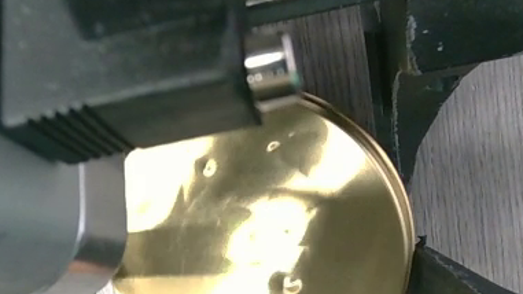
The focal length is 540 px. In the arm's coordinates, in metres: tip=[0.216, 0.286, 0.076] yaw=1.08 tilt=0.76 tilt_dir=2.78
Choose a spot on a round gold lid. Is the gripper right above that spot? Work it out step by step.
Round gold lid: at (262, 278)
Where the gripper would land: (247, 260)
Gap right in the picture ≈ 0.006 m
Gap up in the picture ≈ -0.001 m
Picture right, in the arm's axes = (cos(yaw), sin(yaw)) = (cos(1.08), sin(1.08)) = (0.471, 0.882)
Picture up, in the arm's axes = (-sin(yaw), cos(yaw)) = (-0.882, 0.471)
Move = gap right × picture right + gap up × picture up = 0.006 × (0.471, 0.882) + (-0.001) × (-0.882, 0.471) = (0.004, 0.005) m
New position = tip + move = (0.216, 0.286) + (0.004, 0.005) = (0.220, 0.291) m
Length of the move = √(0.004² + 0.005²) = 0.006 m
Lined up (within 0.02 m)? 0.006 < 0.02, so yes
